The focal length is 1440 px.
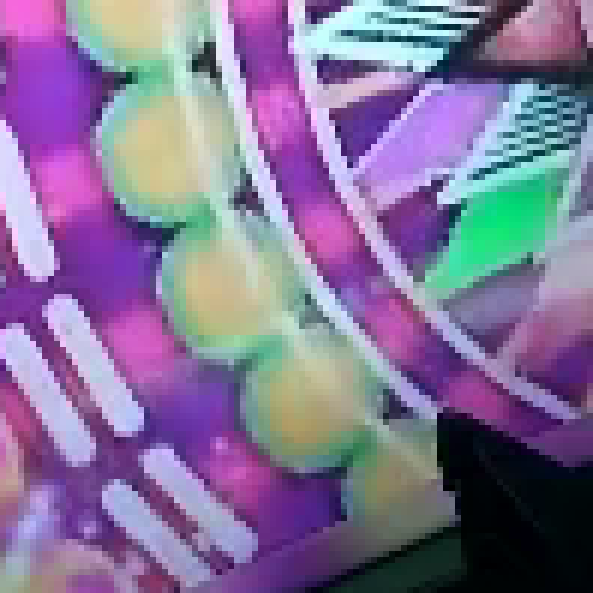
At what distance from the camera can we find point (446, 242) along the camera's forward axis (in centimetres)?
34.7

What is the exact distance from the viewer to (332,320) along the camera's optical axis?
34.2 cm

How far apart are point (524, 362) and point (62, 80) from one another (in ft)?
0.433

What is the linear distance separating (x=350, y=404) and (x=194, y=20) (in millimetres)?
99

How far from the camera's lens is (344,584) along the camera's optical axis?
355mm

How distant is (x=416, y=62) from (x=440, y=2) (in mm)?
15

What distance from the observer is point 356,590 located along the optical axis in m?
0.356

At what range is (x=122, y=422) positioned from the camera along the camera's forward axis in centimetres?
33.2

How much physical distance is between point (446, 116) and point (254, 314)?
0.064m

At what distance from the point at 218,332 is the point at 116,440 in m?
0.034

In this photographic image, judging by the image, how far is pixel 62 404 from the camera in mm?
327

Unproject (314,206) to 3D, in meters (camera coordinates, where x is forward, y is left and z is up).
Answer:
(0.335, -0.004, 0.021)

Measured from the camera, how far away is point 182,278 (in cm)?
32.9

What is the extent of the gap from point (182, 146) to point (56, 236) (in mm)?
35

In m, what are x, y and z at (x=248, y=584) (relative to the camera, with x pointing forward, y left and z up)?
(0.350, 0.012, -0.069)

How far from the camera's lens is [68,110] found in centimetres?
31.3

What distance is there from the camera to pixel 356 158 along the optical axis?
0.336 metres

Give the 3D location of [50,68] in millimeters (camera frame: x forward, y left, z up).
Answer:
(310, 53, 50)
